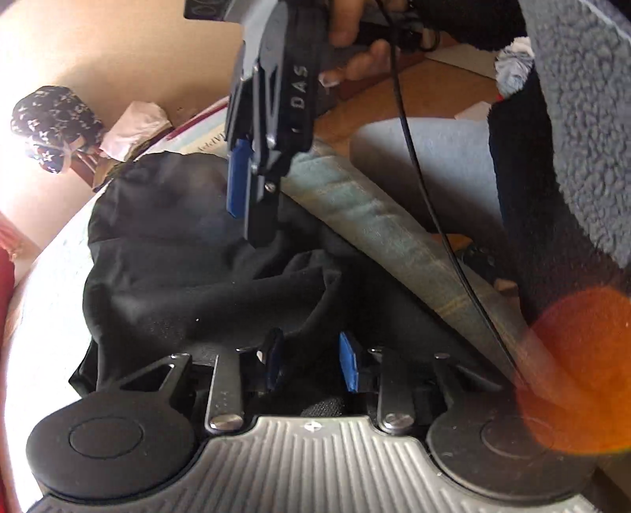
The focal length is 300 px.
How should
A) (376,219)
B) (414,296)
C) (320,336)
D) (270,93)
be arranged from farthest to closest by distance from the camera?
(376,219) > (414,296) > (320,336) > (270,93)

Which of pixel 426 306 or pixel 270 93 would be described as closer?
pixel 270 93

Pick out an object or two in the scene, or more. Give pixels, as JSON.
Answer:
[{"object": "patterned bag", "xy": [51, 122]}, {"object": "grey fleece sleeve", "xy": [584, 118]}]

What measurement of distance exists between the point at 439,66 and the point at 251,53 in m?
1.888

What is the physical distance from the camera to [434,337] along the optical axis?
148 mm

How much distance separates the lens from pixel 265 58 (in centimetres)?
11.1

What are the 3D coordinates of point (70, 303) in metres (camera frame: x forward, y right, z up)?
(0.300, -0.334, -0.052)

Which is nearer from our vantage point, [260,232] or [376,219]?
[260,232]

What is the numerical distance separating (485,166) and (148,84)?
1.491 metres

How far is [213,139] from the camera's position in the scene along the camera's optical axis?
15.70 inches

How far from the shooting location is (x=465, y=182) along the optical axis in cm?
27.3

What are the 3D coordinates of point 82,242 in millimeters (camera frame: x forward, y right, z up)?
(388, -393, 40)

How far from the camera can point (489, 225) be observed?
10.44 inches

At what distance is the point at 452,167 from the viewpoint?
11.20 inches

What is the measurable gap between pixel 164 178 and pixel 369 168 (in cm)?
26.3

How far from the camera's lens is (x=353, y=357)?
105 millimetres

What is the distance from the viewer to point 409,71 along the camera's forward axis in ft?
4.773
